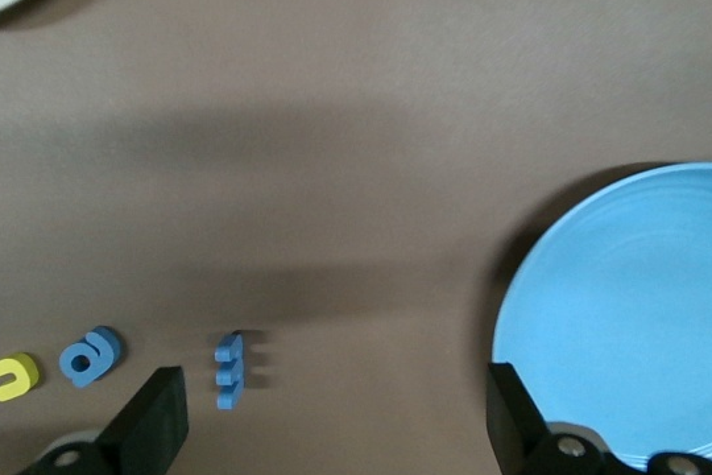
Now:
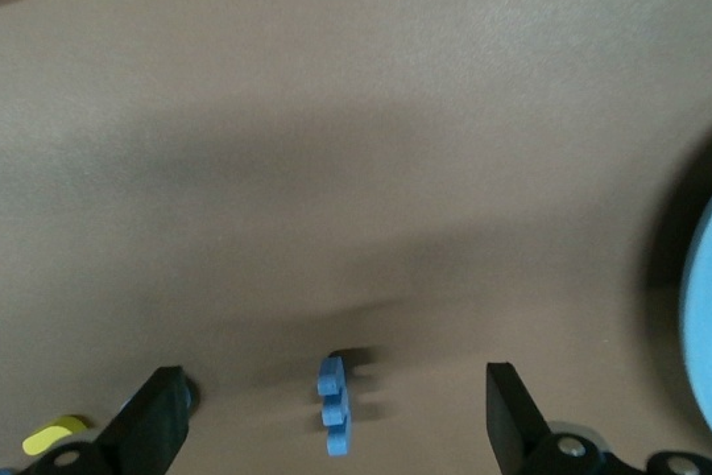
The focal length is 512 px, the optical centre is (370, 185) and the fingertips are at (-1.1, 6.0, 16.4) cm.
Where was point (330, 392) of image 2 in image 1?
[224, 359]
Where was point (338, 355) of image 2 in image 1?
[239, 333]
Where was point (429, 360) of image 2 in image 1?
[312, 348]
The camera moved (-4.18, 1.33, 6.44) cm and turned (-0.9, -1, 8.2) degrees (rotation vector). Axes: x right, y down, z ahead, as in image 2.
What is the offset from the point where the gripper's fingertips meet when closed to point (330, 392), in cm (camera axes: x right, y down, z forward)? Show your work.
Same point in image 1: (224, 359)
Lens distortion: small
Corrected for the turn = (224, 359) rotated by (0.9, 1, -8.2) degrees = (260, 368)
Parallax in x = 260 − 330 = -70 px
Pixels from centre = 260 − 370 = -110 px
Depth = (focal length × move right − pixels from centre × move ahead) ÷ parallax = (512 × (-4.18) − (-110) × 6.44) ÷ (-70) = (-2140.16 − (-708.4)) ÷ (-70) = -1431.76 ÷ (-70) = 20.5 cm
Right of the camera = (x − centre x) × depth ÷ focal length = (330 − 370) × 20.5 ÷ 512 = -1.6 cm
Down from the camera = (y − centre y) × depth ÷ focal length = (392 − 185) × 20.5 ÷ 512 = 8.3 cm
Offset = (right, down, depth) − fingertips = (-1.6, 8.3, 20.5) − (-1.1, 6.0, 16.4) = (-0.5, 2.3, 4.1) cm
Between the fingers? no
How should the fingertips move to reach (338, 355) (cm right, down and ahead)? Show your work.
Same point in image 1: (239, 333)
Lens distortion: small
Corrected for the turn = (239, 333) rotated by (0.9, 1, -8.2) degrees = (271, 340)
Parallax in x = 271 − 338 = -67 px
Pixels from centre = 271 − 370 = -99 px
Depth = (focal length × move right − pixels from centre × move ahead) ÷ parallax = (512 × (-4.18) − (-99) × 6.44) ÷ (-67) = (-2140.16 − (-637.56)) ÷ (-67) = -1502.6 ÷ (-67) = 22.4 cm
Right of the camera = (x − centre x) × depth ÷ focal length = (338 − 370) × 22.4 ÷ 512 = -1.4 cm
Down from the camera = (y − centre y) × depth ÷ focal length = (355 − 185) × 22.4 ÷ 512 = 7.4 cm
Offset = (right, down, depth) − fingertips = (-1.4, 7.4, 22.4) − (-1.1, 6.0, 16.4) = (-0.3, 1.4, 6.0) cm
Between the fingers? no
